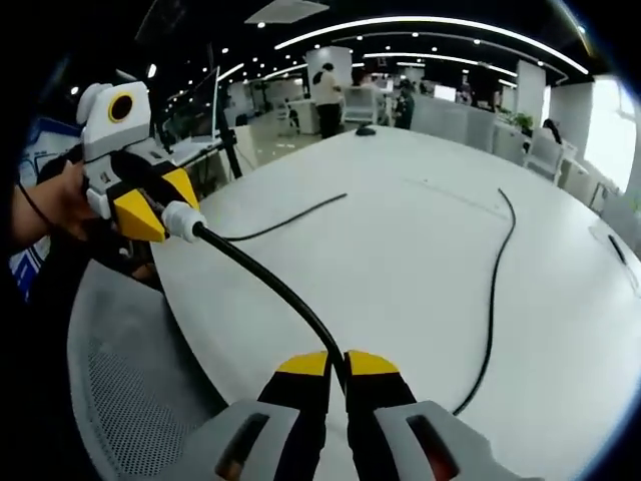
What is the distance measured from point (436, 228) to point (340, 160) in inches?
15.90

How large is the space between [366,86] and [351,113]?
1.497ft

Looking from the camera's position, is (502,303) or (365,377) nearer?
(365,377)

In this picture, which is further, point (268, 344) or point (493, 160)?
point (493, 160)

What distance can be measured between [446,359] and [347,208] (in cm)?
32.7

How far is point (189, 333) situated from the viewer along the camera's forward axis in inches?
9.51

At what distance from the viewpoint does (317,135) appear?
3757 millimetres

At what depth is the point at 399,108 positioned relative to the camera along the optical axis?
208.7cm

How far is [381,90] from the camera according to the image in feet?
7.55

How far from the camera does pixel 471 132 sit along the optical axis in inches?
30.25

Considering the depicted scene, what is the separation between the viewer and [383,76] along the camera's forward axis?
2599 mm

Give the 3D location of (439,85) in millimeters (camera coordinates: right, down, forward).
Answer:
(1746, -2604, 2285)

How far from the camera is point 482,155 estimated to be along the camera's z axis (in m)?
0.69

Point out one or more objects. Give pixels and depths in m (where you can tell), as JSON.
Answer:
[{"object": "cable", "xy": [271, 282]}, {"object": "gland", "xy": [181, 221], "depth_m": 0.100}]

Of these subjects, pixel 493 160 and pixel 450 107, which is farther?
pixel 450 107

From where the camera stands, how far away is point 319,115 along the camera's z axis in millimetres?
3152

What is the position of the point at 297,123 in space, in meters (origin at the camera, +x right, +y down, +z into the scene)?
(-0.669, -2.638, 3.883)

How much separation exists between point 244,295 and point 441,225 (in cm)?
36.3
